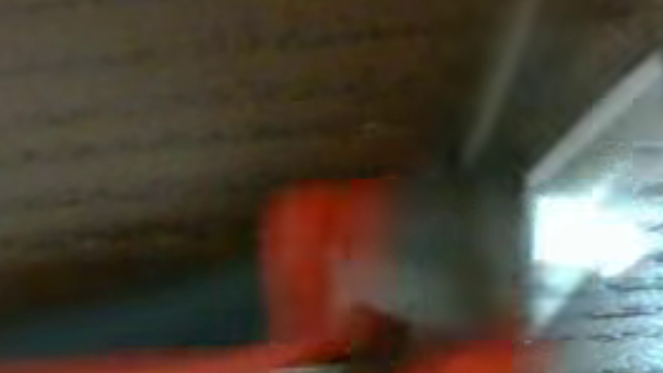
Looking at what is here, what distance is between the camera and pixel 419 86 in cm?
6.8

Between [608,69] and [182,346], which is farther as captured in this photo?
[182,346]

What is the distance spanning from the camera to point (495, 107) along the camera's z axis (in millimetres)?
68

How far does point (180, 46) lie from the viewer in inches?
2.74

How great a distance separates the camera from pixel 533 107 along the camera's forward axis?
67 millimetres

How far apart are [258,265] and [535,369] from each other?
0.098 feet

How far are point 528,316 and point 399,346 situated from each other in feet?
0.042

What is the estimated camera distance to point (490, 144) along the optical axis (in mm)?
70

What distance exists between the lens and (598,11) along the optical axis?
2.47 inches

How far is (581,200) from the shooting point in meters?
0.071

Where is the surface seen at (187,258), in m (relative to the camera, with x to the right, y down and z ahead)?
(-0.013, 0.007, 0.080)

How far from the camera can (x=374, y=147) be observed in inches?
2.81

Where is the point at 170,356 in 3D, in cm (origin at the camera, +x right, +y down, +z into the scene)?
(-1.6, 1.8, 8.6)

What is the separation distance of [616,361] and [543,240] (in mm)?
17

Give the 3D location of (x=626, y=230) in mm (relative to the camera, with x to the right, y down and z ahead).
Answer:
(27, 4, 72)

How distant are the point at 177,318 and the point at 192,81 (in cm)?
2.6

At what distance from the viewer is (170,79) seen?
0.071m

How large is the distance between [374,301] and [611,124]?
2.7 centimetres

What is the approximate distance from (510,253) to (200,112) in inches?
1.18
